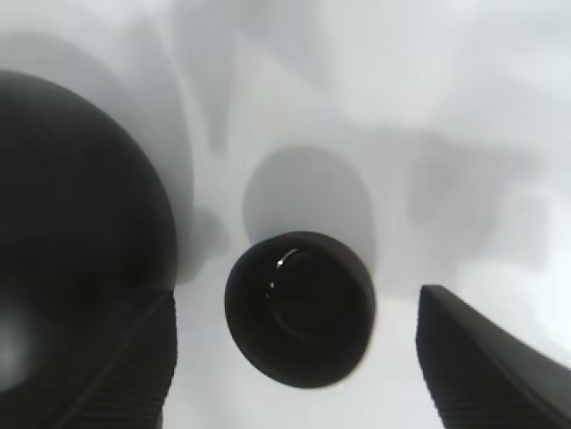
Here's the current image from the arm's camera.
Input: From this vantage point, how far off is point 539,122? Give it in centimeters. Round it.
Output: 15 cm.
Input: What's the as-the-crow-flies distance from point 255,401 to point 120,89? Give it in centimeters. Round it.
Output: 15 cm.
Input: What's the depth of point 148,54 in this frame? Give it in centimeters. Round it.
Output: 19 cm.
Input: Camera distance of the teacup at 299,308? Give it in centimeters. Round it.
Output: 17 cm.
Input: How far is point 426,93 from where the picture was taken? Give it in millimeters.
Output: 159 mm.
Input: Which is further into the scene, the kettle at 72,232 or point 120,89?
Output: Point 120,89.
